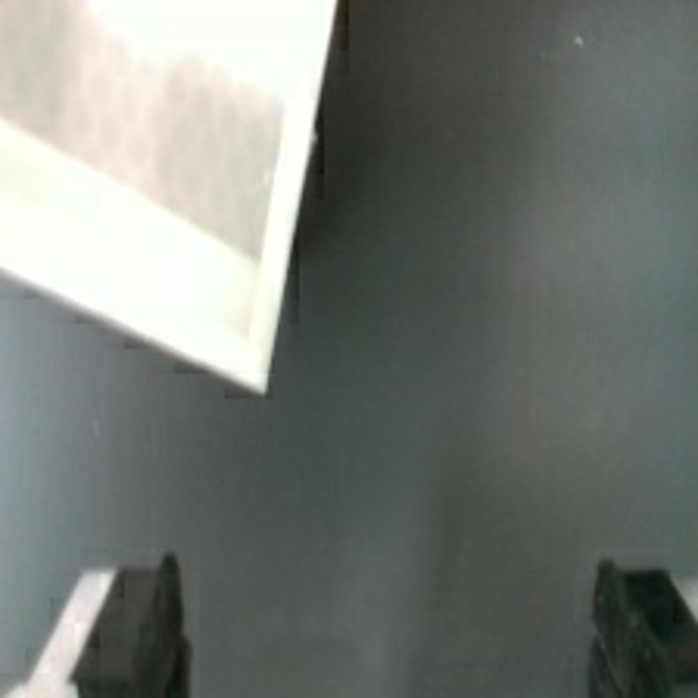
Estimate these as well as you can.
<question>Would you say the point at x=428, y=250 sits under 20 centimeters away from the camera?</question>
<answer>Yes</answer>
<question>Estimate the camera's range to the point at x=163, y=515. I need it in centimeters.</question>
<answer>14.4 centimeters</answer>
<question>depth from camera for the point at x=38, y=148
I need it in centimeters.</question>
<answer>12.2 centimeters</answer>
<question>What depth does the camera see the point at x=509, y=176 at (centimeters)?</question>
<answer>13.9 centimeters</answer>
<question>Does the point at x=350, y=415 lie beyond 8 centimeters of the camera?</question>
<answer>Yes</answer>
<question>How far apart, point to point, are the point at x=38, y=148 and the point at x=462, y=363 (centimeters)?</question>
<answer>11.8 centimeters</answer>
